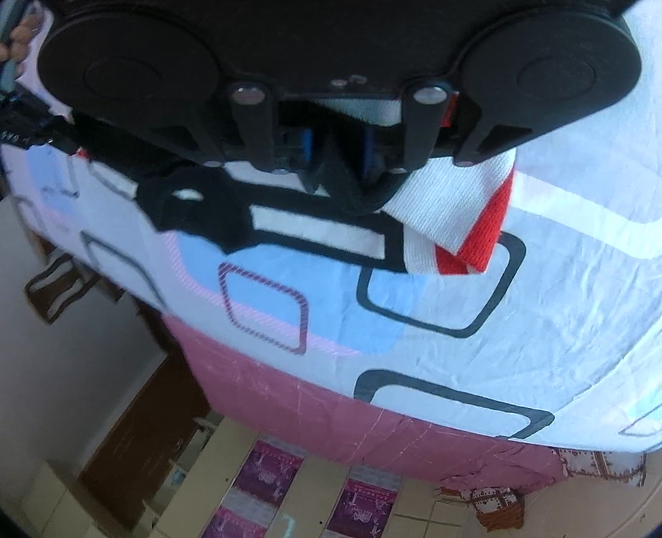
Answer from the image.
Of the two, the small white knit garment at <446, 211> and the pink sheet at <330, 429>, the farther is the pink sheet.
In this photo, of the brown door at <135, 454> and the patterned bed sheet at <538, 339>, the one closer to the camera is the patterned bed sheet.
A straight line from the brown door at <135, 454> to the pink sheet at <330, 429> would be 96.3 inches long.
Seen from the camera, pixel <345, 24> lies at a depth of 1.6 inches.
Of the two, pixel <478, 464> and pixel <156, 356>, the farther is pixel <156, 356>.
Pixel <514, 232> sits 6.7 inches from the camera.
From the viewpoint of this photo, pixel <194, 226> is 10.7 inches away.
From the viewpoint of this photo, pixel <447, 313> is 9.0 inches away.
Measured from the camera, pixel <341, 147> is 5.4 inches away.
